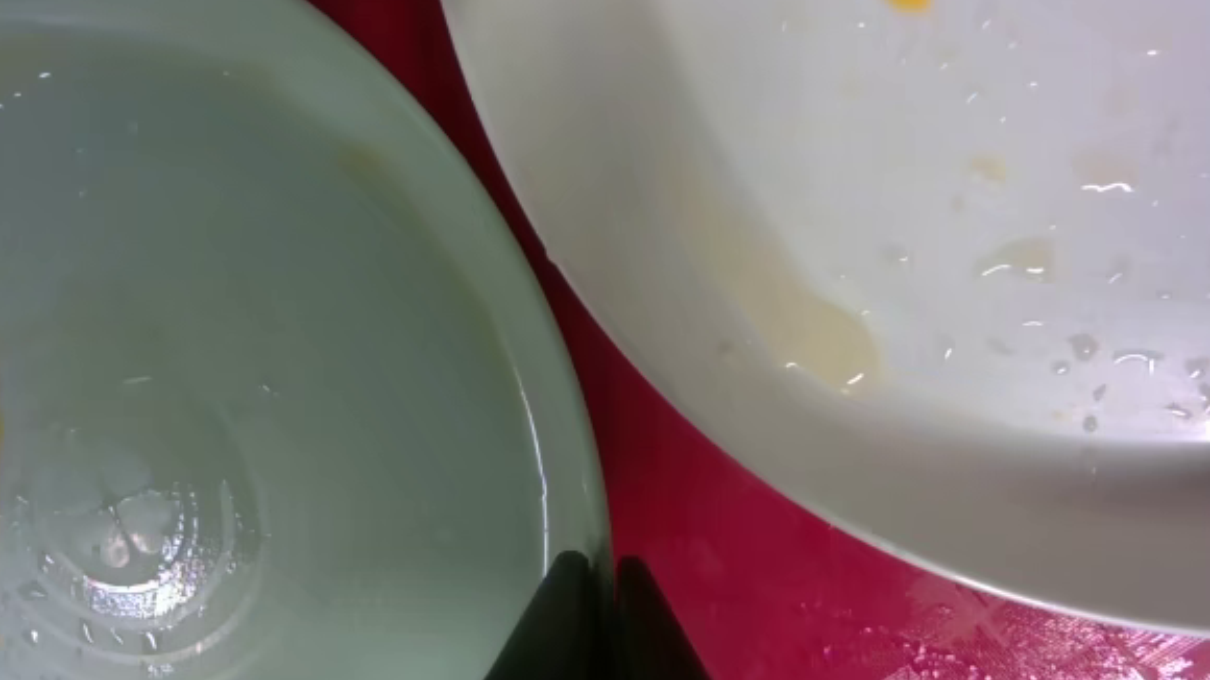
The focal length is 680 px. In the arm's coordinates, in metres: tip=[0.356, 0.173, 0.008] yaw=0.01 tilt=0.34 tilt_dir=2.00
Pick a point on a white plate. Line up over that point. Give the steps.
White plate: pixel (939, 240)
Spot straight below the gripper: (609, 551)
Error right in the image: about 0.045 m
Error up in the image: about 0.049 m
Image right, in the arm's axes = (cos(yaw), sin(yaw)) = (cos(0.01), sin(0.01)) = (1.000, 0.010)
Image up, in the arm's axes = (-sin(yaw), cos(yaw)) = (-0.010, 1.000)
Move = error right * image right + error up * image up = 0.045 * (1.000, 0.010) + 0.049 * (-0.010, 1.000) = (0.045, 0.049) m
New position = tip + move = (0.356, 0.173) + (0.045, 0.049) = (0.401, 0.222) m
Length of the move = sqrt(0.045^2 + 0.049^2) = 0.067 m
Lined up already (within 0.02 m)? 0.067 >= 0.02, so no
